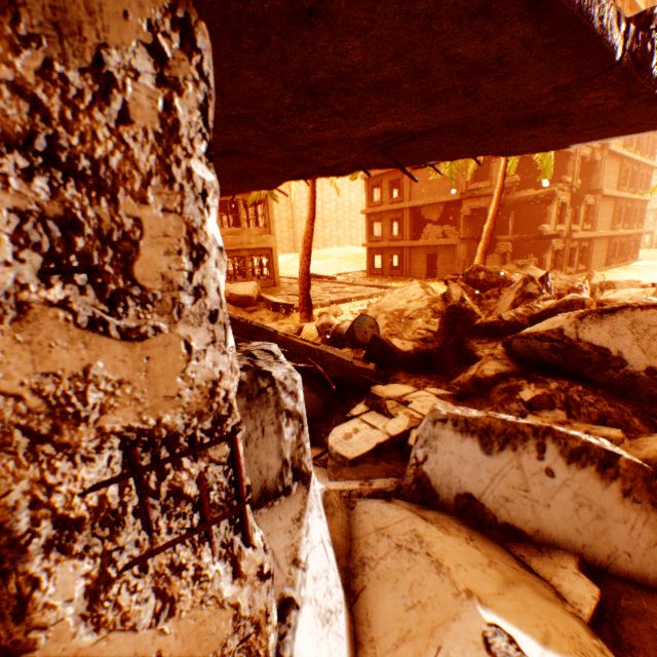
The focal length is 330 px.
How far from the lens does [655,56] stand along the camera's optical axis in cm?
192

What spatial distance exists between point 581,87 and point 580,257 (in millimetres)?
30994

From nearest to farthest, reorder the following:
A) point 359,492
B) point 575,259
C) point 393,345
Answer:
point 359,492, point 393,345, point 575,259

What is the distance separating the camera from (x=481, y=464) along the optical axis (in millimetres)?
2207

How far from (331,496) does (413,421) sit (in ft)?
5.71

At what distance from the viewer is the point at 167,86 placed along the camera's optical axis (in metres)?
0.61

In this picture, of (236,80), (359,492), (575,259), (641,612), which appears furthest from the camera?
(575,259)

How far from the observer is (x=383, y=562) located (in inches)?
66.2

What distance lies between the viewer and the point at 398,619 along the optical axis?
4.73 feet

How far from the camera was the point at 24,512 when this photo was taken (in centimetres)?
60

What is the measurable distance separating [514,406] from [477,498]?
1.90m

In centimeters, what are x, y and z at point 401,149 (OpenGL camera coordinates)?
(66, 162, -297)

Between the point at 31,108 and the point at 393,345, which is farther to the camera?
the point at 393,345

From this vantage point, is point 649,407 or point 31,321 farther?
point 649,407

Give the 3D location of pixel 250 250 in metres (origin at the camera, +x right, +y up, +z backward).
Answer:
(-4.47, 4.47, -18.94)

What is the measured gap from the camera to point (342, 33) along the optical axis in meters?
1.28

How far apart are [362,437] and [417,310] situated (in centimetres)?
470

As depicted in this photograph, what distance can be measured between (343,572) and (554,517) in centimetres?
138

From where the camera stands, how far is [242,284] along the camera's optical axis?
14742 millimetres

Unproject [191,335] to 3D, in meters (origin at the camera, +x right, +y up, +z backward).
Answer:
(-0.30, -0.01, -0.72)

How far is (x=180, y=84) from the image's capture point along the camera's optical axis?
2.04ft

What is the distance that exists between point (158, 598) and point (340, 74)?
210 centimetres

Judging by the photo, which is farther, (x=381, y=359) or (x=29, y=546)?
(x=381, y=359)
